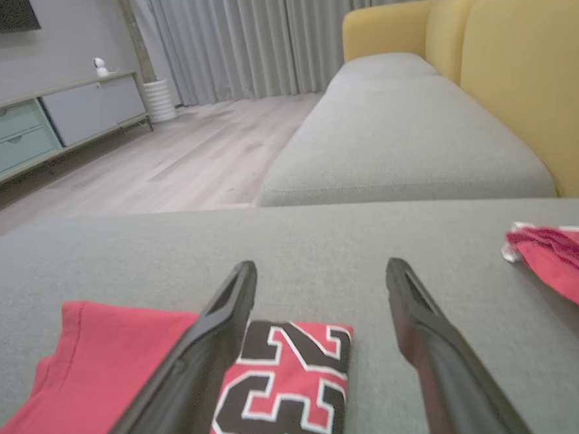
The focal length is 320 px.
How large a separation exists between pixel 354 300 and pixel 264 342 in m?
0.09

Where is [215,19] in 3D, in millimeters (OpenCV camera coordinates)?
(-753, -2033, 3543)

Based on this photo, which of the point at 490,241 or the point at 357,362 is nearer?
the point at 357,362

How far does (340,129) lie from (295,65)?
3104mm

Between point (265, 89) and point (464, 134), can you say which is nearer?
point (464, 134)

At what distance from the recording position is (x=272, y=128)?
8.101 feet

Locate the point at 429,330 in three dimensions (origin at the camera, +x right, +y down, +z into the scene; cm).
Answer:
(3.4, 2.7, 7.4)

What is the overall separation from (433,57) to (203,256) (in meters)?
2.06

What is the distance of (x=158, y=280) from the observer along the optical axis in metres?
0.34

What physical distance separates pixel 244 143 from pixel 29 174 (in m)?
1.53

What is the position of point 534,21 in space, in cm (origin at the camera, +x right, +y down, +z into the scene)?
(51.9, -41.8, 65.6)

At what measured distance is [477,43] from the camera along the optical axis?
1.09 metres

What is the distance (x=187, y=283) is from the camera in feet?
1.06

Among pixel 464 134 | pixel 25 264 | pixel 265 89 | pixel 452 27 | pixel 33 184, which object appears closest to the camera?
pixel 25 264

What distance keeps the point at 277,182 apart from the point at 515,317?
18.97 inches

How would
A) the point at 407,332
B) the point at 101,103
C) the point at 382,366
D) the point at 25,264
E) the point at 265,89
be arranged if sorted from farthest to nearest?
the point at 265,89 → the point at 101,103 → the point at 25,264 → the point at 382,366 → the point at 407,332

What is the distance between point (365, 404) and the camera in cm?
18.7

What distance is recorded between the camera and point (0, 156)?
6.142 feet

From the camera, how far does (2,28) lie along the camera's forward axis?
2107mm

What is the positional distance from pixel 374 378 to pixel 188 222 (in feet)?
1.12

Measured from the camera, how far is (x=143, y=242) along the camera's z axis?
1.395 ft

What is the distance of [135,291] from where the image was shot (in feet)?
1.07

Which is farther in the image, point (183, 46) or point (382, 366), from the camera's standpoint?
point (183, 46)
